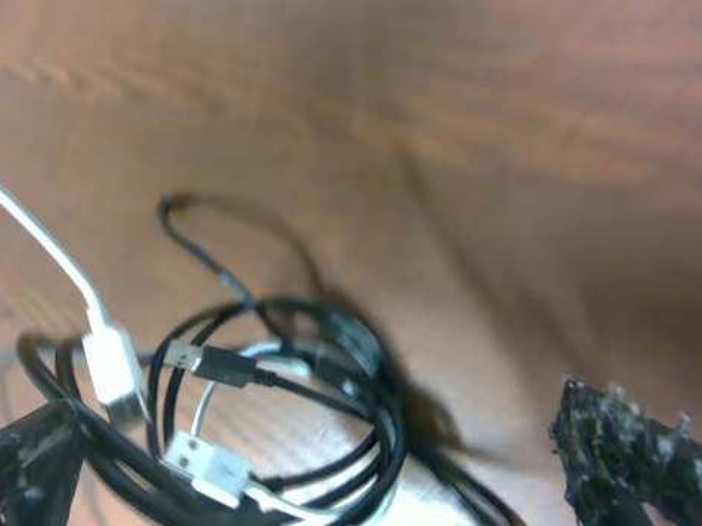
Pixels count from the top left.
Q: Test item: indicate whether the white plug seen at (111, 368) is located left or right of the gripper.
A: Left, I think.
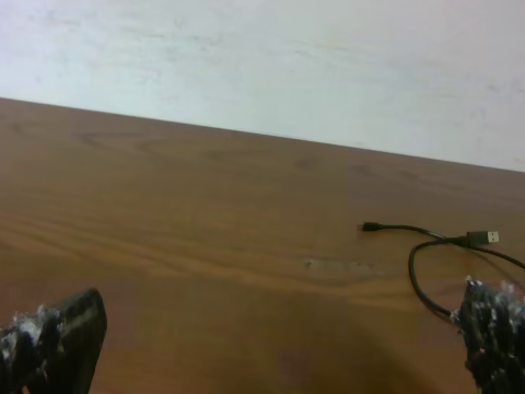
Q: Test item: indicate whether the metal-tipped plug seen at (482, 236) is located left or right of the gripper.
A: Right, I think.
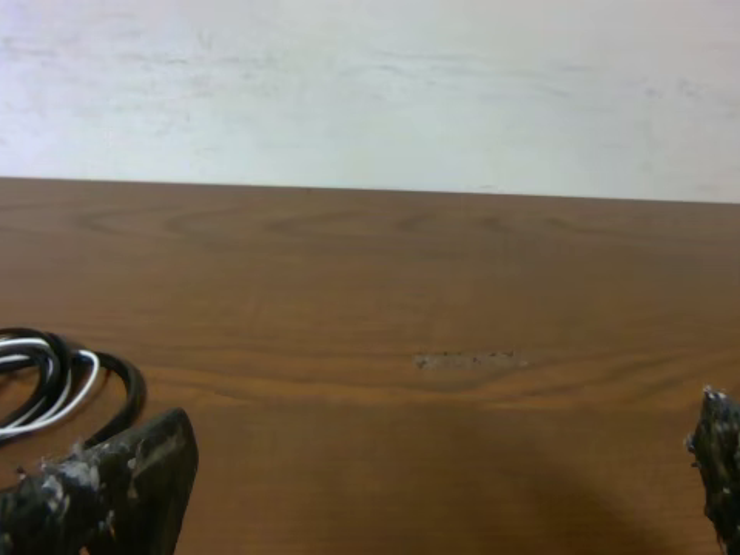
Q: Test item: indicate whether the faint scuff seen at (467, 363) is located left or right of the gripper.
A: Right, I think.
